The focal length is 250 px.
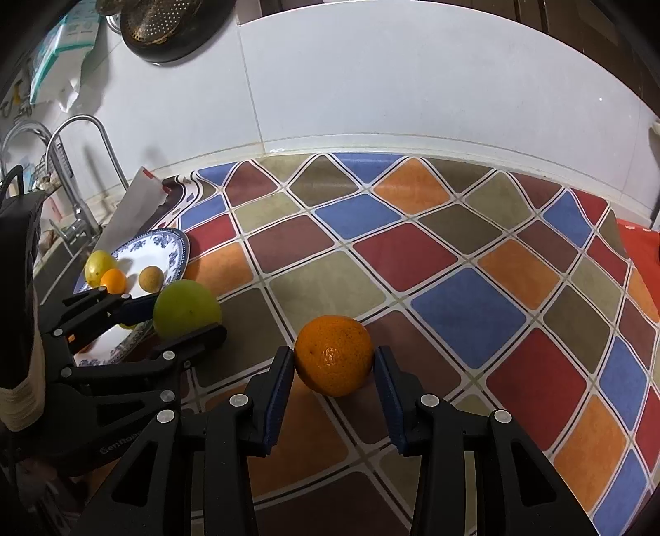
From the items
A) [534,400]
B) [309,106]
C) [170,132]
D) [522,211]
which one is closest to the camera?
[534,400]

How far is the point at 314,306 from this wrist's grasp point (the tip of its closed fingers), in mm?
56

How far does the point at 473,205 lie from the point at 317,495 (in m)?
0.30

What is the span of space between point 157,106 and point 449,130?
0.44 m

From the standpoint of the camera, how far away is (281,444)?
11.7cm

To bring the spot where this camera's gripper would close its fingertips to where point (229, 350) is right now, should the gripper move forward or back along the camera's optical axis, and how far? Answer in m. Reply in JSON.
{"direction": "forward", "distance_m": 0.032}

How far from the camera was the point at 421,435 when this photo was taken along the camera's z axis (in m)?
0.07

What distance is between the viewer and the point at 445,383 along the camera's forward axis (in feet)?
0.43

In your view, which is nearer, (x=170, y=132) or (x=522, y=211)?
(x=522, y=211)

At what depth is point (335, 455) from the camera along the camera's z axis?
11.1 cm

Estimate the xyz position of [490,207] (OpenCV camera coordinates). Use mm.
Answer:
(178, -87, 240)

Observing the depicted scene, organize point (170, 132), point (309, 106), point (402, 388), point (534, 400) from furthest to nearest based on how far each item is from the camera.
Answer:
1. point (170, 132)
2. point (309, 106)
3. point (534, 400)
4. point (402, 388)

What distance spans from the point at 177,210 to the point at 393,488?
427 millimetres

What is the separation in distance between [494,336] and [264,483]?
0.17m

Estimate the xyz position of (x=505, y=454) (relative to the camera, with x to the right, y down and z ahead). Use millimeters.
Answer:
(48, 48, 47)

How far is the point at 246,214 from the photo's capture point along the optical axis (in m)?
0.28

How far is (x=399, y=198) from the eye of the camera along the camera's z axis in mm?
269

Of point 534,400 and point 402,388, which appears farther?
point 534,400

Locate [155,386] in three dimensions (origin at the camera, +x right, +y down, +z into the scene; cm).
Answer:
(-8.6, 4.9, 9.4)

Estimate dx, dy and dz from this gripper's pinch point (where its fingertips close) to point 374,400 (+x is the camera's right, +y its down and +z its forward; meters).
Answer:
(0.022, 0.028, 0.001)

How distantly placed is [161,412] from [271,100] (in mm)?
342

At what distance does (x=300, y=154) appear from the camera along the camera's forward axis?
0.953 feet

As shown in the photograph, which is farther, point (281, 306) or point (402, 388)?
point (281, 306)

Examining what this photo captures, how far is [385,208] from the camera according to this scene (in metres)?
0.26

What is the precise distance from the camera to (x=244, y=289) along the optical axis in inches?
7.84

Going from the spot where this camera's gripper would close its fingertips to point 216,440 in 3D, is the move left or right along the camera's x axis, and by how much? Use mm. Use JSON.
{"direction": "left", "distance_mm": 34}

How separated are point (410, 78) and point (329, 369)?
302 mm
